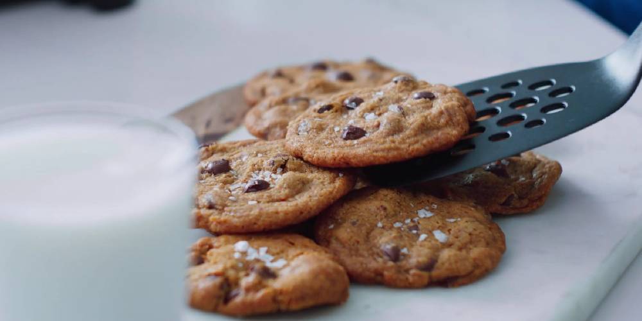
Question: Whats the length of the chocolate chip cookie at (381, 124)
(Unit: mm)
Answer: It's about 78 millimetres long.

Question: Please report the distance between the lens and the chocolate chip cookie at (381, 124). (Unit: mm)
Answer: The camera is 475 millimetres from the chocolate chip cookie at (381, 124).

